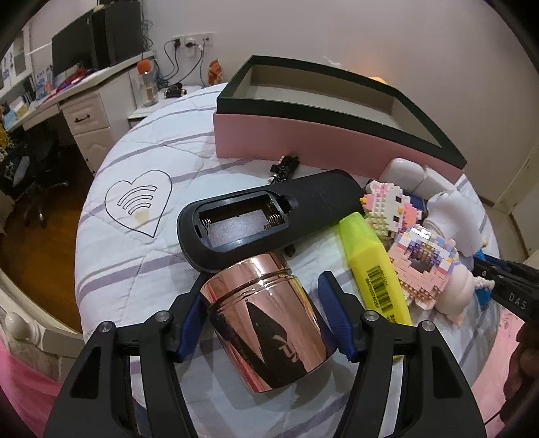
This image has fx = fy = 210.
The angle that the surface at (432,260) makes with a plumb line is 35°.
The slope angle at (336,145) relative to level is 88°.
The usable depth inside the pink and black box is 0.053 meters.
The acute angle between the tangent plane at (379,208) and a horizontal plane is 41°.
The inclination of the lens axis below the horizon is 53°.
